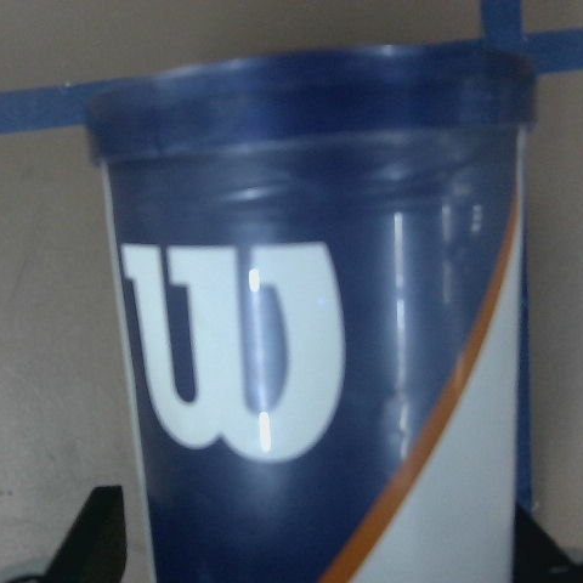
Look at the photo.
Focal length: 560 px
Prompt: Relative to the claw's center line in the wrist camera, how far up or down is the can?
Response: You need 7.8 centimetres up.

